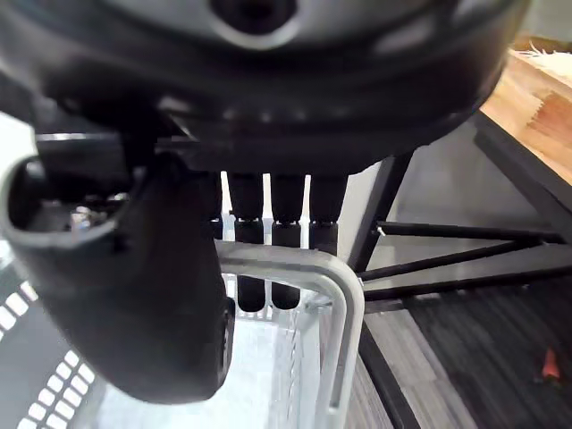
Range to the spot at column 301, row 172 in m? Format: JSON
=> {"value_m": 0.065}
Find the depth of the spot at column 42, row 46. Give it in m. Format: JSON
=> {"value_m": 0.041}
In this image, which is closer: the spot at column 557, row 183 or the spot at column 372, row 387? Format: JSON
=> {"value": "spot at column 557, row 183"}
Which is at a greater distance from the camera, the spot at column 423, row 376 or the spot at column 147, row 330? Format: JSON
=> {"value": "spot at column 423, row 376"}
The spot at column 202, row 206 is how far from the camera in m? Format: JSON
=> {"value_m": 0.067}
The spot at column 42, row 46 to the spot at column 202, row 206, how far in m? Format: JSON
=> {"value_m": 0.039}
